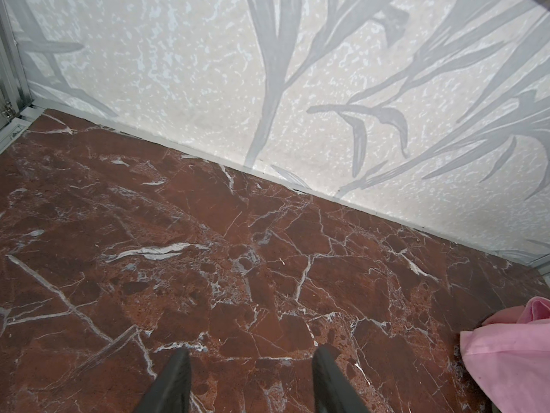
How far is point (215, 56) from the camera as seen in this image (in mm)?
380

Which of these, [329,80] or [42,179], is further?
[329,80]

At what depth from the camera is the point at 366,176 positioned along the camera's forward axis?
1.777 ft

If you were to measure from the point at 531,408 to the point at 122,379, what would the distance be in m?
0.479

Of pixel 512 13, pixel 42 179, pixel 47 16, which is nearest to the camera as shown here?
pixel 42 179

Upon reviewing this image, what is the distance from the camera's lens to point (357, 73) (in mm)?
406

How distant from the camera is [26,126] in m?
0.349

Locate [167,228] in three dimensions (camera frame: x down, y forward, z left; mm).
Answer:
(29, 345, 148)

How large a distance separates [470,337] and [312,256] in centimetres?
26.4

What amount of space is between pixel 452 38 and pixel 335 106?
0.165 meters

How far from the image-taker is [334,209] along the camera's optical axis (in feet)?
1.700

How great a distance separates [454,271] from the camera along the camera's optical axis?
0.558 m

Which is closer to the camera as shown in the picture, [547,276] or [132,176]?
[132,176]

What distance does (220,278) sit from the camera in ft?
1.100

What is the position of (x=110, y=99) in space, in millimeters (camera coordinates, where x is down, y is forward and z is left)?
(-166, 417, 275)

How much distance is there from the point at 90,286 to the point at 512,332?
0.544m

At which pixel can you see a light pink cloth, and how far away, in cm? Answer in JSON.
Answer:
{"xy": [548, 370], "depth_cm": 34.7}

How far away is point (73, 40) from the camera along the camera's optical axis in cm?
35.7
